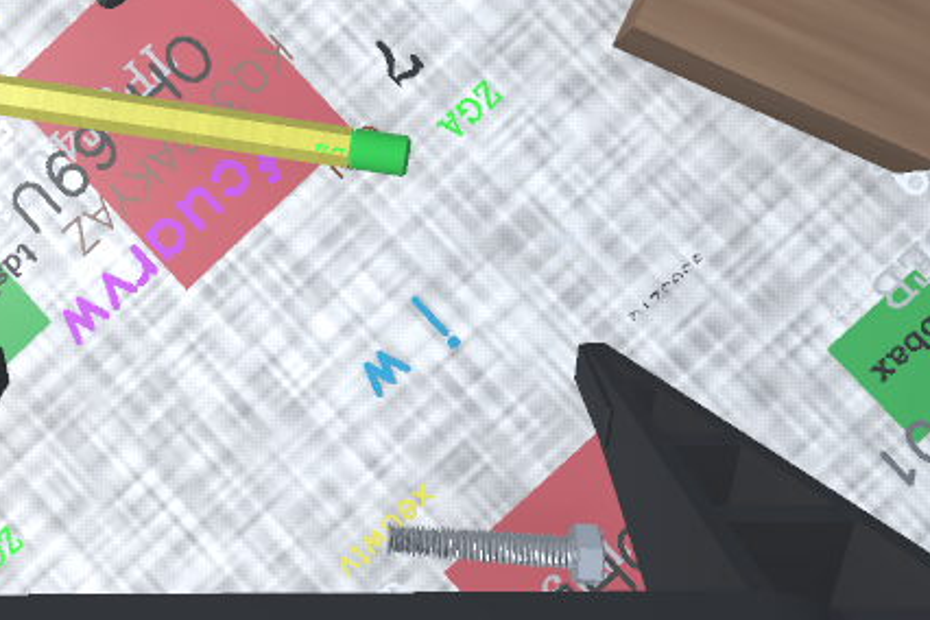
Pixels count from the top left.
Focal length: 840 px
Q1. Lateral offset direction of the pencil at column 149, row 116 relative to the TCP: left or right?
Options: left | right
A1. left

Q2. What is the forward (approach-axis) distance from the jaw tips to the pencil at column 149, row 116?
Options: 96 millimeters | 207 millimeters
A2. 96 millimeters

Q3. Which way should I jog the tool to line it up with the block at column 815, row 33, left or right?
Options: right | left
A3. right

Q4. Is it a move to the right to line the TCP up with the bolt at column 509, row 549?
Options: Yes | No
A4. Yes

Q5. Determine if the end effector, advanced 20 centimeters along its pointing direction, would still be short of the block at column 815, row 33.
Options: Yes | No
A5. No

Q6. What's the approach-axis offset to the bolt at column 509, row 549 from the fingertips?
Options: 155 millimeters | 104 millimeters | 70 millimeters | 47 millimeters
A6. 47 millimeters

